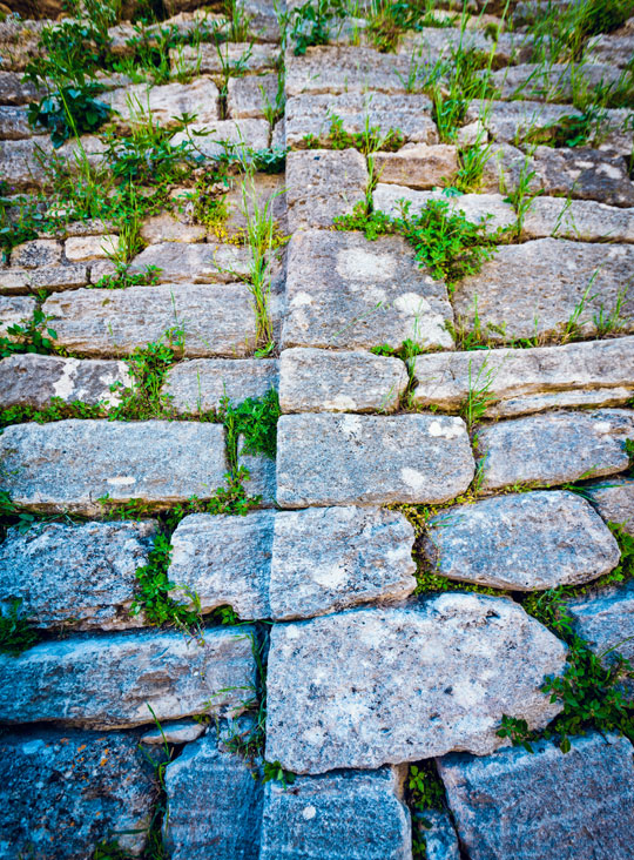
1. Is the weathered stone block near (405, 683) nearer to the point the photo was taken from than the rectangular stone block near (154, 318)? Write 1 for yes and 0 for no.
1
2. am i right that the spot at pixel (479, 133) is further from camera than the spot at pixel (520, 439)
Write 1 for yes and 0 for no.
1
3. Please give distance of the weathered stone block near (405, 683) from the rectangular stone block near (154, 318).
99.7 centimeters
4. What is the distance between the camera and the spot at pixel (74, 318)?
113.7 centimeters
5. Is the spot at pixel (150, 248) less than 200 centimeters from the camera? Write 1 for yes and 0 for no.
1
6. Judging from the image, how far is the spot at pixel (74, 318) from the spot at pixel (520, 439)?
112.8 centimeters
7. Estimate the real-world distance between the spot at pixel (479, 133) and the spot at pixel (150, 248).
95.3 centimeters
